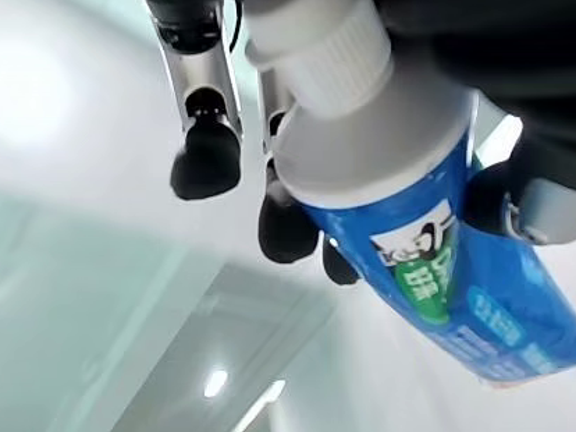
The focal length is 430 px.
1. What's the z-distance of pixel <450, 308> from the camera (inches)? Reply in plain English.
The depth of pixel <450, 308> is 5.2 inches.
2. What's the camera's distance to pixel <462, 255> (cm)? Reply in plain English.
Seen from the camera, pixel <462, 255> lies at a depth of 12.0 centimeters.
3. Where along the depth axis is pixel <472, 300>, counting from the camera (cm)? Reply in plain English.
The distance from the camera to pixel <472, 300> is 13.5 centimeters.
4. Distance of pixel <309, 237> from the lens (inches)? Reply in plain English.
The estimated depth of pixel <309, 237> from the camera is 5.0 inches.
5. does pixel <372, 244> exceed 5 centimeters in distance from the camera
yes
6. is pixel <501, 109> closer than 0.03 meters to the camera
no
